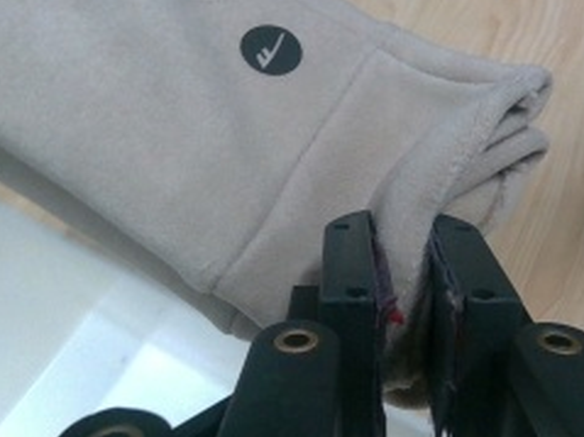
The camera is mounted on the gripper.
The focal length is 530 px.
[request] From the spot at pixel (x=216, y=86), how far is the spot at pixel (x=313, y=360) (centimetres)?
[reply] 9.4 cm.
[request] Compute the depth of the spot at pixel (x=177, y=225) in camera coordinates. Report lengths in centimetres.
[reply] 11.5 cm.
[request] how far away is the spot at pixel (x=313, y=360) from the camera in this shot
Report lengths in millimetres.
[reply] 65 mm.
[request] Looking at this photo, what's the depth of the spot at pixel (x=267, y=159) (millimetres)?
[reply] 128 mm.
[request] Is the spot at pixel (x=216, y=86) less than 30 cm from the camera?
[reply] Yep.
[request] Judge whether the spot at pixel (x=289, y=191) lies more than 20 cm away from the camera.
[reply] Nope.
